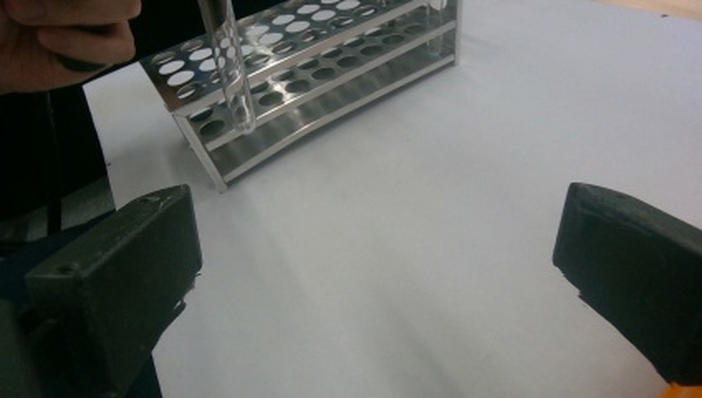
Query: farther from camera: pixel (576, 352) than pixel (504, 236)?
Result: no
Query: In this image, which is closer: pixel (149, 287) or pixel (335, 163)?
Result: pixel (149, 287)
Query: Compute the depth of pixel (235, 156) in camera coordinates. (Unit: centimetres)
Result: 26.3
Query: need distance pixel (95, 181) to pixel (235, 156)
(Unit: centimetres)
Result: 135.0
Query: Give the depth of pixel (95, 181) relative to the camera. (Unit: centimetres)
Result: 131.0
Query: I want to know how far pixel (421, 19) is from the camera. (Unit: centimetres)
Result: 30.0
